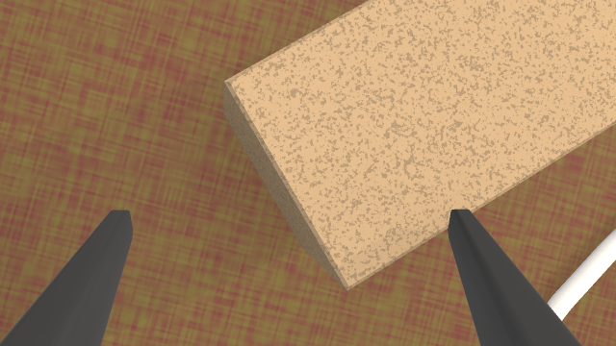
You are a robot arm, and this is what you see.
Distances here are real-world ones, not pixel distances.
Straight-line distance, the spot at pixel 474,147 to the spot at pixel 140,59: 0.11m.
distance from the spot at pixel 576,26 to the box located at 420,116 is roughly 0.04m
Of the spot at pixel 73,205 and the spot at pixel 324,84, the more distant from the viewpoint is the spot at pixel 73,205.
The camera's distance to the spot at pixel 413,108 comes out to 0.12m.
